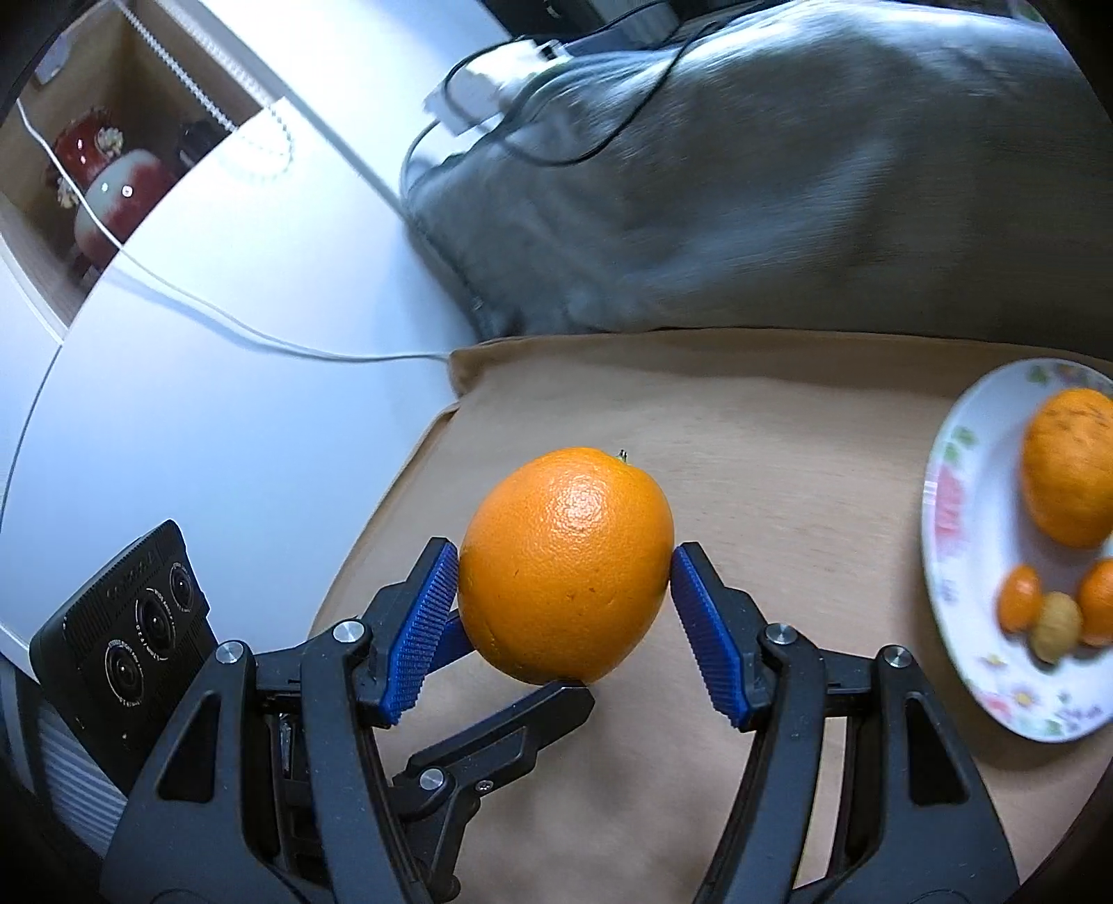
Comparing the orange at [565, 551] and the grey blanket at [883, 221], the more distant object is the grey blanket.
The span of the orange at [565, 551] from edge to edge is six centimetres.
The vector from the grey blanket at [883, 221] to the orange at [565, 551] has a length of nineteen centimetres.
